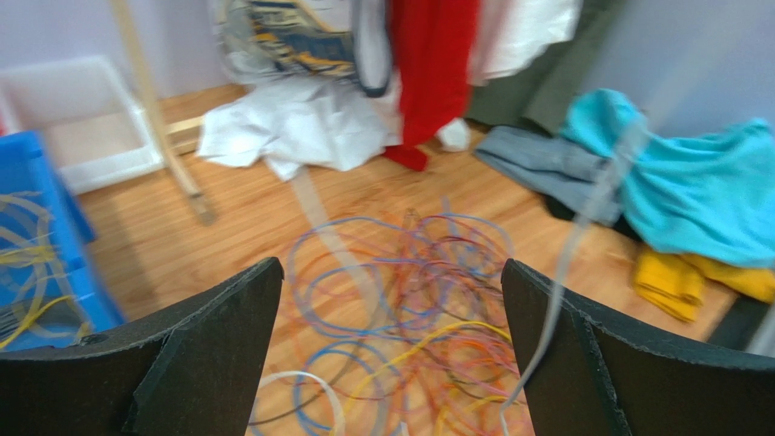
Horizontally, the blue bin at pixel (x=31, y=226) is offset from the gripper to the left.
The blue bin is at a depth of 0.38m.
